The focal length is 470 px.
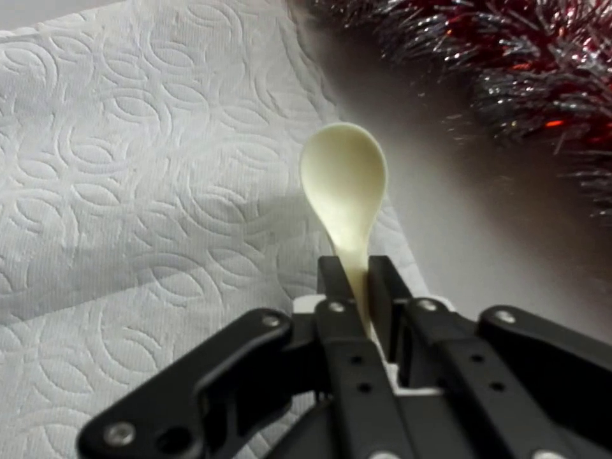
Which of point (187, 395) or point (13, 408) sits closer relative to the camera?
point (187, 395)

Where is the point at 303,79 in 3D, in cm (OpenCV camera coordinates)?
(-0.2, -8.2, 25.7)

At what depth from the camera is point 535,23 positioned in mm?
225

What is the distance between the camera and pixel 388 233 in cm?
22.1

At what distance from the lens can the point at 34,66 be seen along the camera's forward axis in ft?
0.82

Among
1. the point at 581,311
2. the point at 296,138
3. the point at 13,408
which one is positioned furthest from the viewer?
the point at 296,138

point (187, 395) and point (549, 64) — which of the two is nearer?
point (187, 395)

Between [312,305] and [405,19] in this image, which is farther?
[405,19]

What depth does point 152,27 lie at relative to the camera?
0.877 ft

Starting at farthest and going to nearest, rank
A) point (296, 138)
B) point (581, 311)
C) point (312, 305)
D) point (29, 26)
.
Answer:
point (29, 26)
point (296, 138)
point (581, 311)
point (312, 305)

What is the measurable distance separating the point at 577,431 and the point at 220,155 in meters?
0.18

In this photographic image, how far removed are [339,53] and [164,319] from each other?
0.17 m

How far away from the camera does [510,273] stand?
0.710ft

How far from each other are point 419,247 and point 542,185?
7.2cm

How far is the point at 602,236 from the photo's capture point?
0.23 metres

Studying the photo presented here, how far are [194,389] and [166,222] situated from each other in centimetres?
13.5

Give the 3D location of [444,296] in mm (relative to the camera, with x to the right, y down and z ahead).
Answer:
(60, 29, 210)

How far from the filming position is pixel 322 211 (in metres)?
0.18

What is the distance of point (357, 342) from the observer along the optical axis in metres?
0.10

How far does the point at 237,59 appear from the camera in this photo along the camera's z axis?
26.1cm

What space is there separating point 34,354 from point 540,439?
0.19 meters

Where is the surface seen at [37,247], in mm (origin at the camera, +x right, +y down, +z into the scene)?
(-124, 8, 207)

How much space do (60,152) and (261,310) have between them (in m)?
0.17
